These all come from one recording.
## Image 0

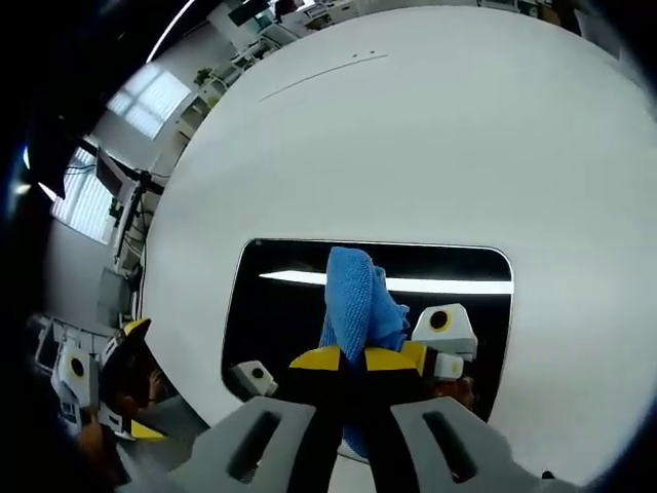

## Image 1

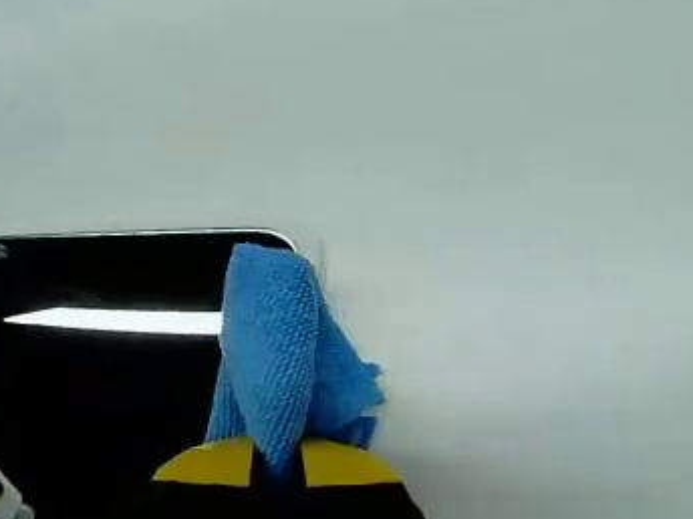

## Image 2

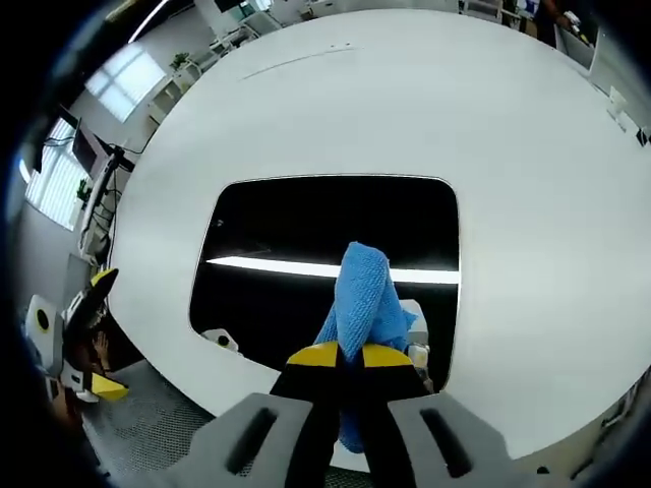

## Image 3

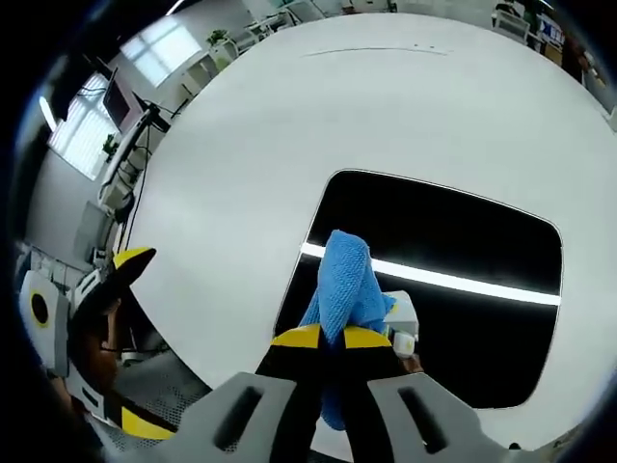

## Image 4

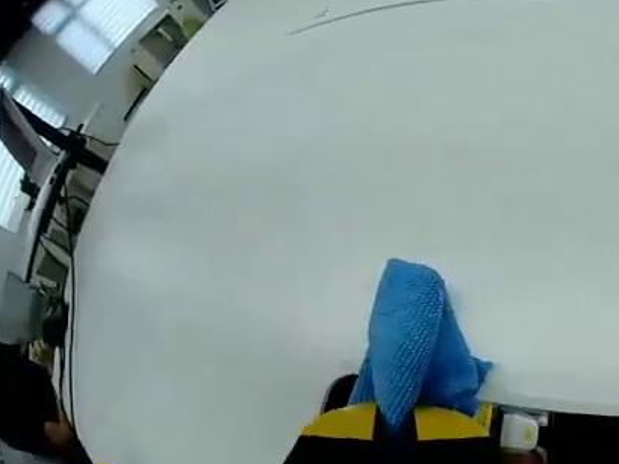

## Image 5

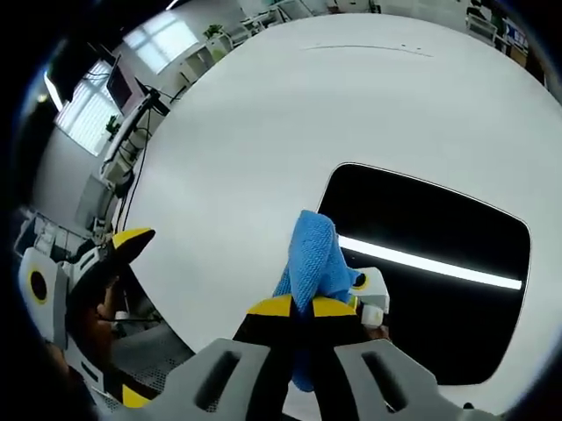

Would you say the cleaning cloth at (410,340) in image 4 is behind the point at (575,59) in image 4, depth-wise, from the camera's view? No
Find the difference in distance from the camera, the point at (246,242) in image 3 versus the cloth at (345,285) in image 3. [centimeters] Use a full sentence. The depth gap between the cloth at (345,285) in image 3 and the farther point at (246,242) in image 3 is 8.3 cm.
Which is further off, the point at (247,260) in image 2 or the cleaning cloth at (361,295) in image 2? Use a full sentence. Between the point at (247,260) in image 2 and the cleaning cloth at (361,295) in image 2, the one lying at greater depth is the point at (247,260) in image 2.
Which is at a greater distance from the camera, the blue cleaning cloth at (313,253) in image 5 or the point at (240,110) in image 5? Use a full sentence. Between the blue cleaning cloth at (313,253) in image 5 and the point at (240,110) in image 5, the one lying at greater depth is the point at (240,110) in image 5.
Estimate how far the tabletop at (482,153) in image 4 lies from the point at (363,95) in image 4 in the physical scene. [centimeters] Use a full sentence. The straight-line distance between the point at (363,95) in image 4 and the tabletop at (482,153) in image 4 is 11.4 cm.
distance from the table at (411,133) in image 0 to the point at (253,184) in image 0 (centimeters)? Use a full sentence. The 3D distance between the table at (411,133) in image 0 and the point at (253,184) in image 0 comes to 19.4 cm.
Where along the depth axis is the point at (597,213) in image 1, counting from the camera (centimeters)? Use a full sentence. Relative to the camera, the point at (597,213) in image 1 sits at a depth of 14.7 cm.
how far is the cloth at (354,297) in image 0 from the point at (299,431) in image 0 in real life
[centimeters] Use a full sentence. The real-world distance between the point at (299,431) in image 0 and the cloth at (354,297) in image 0 is approximately 6.8 cm.
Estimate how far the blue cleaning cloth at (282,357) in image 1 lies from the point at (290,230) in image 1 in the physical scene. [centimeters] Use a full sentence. Between the point at (290,230) in image 1 and the blue cleaning cloth at (282,357) in image 1, the distance is 6.3 cm.
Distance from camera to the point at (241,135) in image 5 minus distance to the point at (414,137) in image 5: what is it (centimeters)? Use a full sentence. Along the optical axis, the point at (241,135) in image 5 is offset behind the point at (414,137) in image 5 by 9.0 cm.
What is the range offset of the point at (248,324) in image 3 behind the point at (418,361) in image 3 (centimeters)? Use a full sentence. With the point at (418,361) in image 3 set to zero depth, the point at (248,324) in image 3 sits at 5.3 cm.
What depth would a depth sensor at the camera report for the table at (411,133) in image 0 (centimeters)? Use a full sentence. In camera coordinates, the table at (411,133) in image 0 has a depth of 16.9 cm.
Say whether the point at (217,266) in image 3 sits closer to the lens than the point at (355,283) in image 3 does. No
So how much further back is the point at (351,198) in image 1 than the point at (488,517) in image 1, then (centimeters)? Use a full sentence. Relative to the camera, the point at (351,198) in image 1 is deeper than the point at (488,517) in image 1 by 3.7 cm.
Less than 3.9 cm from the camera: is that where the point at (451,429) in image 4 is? No
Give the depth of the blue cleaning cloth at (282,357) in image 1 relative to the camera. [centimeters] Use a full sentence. The blue cleaning cloth at (282,357) in image 1 sits 9.9 cm from the camera.
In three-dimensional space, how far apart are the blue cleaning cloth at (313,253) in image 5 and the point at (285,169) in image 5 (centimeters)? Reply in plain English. Straight-line distance, the blue cleaning cloth at (313,253) in image 5 to the point at (285,169) in image 5: 11.0 cm.
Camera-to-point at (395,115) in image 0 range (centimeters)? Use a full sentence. The point at (395,115) in image 0 lies at roughly 18.5 cm from the camera.
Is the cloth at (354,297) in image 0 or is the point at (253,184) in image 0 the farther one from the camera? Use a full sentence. Comparing the cloth at (354,297) in image 0 with the point at (253,184) in image 0, the object at greater depth is the point at (253,184) in image 0.
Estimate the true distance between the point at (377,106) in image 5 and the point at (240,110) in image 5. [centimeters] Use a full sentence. The real-world distance between the point at (377,106) in image 5 and the point at (240,110) in image 5 is approximately 22.0 cm.
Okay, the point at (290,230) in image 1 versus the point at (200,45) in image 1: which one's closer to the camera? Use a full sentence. Between the point at (200,45) in image 1 and the point at (290,230) in image 1, the nearer to the camera turns out to be the point at (290,230) in image 1.
